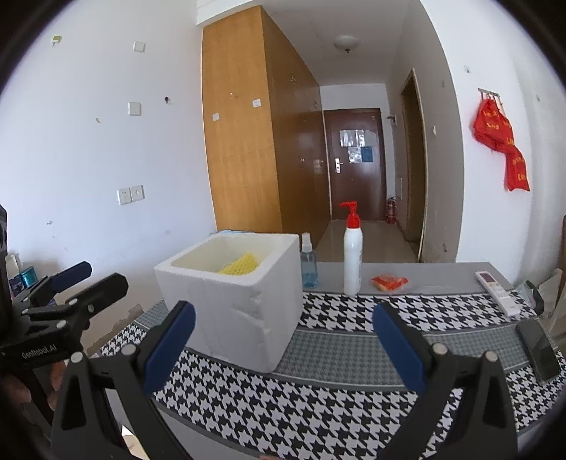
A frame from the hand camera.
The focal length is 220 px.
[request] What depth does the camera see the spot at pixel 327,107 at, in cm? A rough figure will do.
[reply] 327 centimeters from the camera.
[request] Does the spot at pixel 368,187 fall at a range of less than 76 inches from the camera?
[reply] no
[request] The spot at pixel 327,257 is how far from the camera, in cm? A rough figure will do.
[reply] Roughly 244 centimeters from the viewpoint.
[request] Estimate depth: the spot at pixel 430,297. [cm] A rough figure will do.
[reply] Roughly 38 centimeters.
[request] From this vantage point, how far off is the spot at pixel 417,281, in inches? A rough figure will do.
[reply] 18 inches, roughly.
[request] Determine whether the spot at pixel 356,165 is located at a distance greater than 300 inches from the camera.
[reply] no
